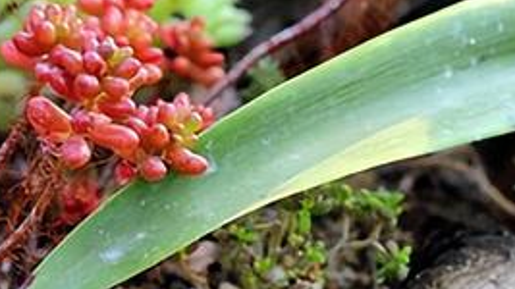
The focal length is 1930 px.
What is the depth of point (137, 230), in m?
0.41
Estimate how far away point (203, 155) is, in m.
0.42
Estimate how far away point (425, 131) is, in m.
0.43
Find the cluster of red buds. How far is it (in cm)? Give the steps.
Location: (107, 83)
Edge pixels: (54, 4), (166, 172)
Span in pixels = sqrt((166 - 54)^2 + (172 - 4)^2) = 202 px
Physical span ≈ 4.2 cm
Depth = focal length * physical span / span in pixels = 1930 * 4.2 / 202 = 40.1 cm
